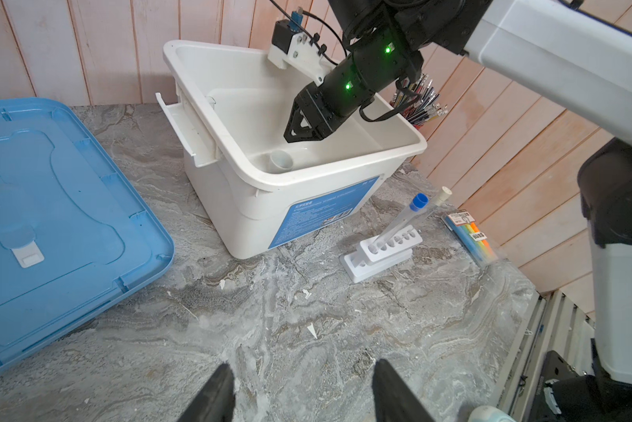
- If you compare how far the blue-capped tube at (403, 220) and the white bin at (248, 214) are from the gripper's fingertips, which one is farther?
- the blue-capped tube
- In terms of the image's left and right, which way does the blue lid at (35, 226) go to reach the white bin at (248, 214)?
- right
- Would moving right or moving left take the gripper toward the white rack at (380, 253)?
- right
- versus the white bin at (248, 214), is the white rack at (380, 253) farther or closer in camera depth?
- farther
